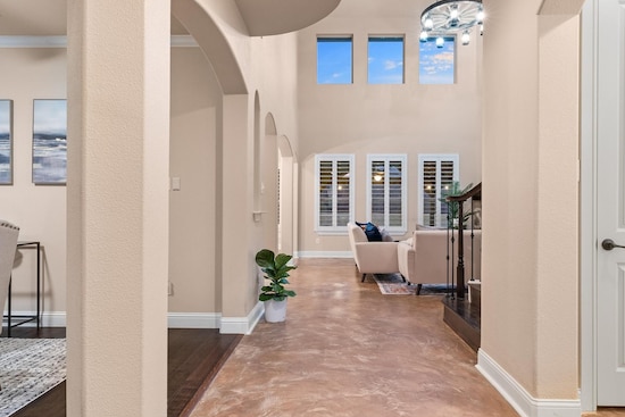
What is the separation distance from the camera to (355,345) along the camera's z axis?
133 inches

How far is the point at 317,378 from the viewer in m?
2.74

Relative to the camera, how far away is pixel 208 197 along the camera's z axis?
3834 mm

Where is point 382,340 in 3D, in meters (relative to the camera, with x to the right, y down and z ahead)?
(0.61, 1.15, 3.51)

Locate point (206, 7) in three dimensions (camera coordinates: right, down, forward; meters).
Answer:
(-0.65, -1.24, 2.45)

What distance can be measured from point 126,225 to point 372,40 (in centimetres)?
885

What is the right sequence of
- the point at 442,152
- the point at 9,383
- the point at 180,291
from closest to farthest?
the point at 9,383 < the point at 180,291 < the point at 442,152

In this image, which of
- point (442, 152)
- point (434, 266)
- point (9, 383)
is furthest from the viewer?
point (442, 152)

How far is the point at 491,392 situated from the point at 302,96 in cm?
780

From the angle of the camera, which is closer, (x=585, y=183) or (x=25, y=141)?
(x=585, y=183)

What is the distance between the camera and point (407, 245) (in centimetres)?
553

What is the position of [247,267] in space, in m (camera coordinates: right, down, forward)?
(-0.60, 0.54, 3.75)

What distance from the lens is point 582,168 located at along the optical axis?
2.19 m

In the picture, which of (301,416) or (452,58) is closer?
(301,416)

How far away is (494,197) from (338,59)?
7508mm

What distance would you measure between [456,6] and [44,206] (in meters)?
5.87

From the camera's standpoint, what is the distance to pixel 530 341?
85.9 inches

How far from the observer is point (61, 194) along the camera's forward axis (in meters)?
3.98

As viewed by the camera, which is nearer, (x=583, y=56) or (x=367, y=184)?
(x=583, y=56)

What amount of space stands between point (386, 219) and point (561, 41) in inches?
281

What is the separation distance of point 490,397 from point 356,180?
22.8 feet

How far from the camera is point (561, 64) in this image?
209 cm

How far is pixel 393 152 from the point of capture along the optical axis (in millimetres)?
9126
